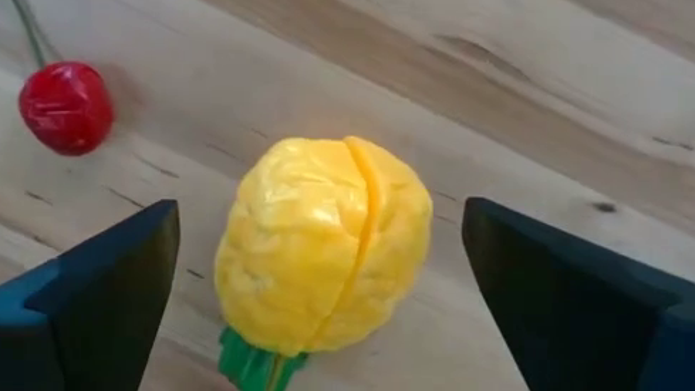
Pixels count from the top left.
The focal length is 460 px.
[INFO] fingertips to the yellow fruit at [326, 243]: 20 mm
